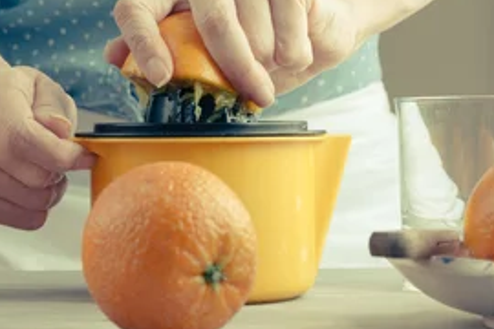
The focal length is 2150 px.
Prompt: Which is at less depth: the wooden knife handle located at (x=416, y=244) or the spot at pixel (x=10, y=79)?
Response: The wooden knife handle located at (x=416, y=244).

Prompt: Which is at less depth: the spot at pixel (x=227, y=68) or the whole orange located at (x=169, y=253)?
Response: The whole orange located at (x=169, y=253).

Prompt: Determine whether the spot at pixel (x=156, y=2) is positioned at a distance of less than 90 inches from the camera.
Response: Yes.

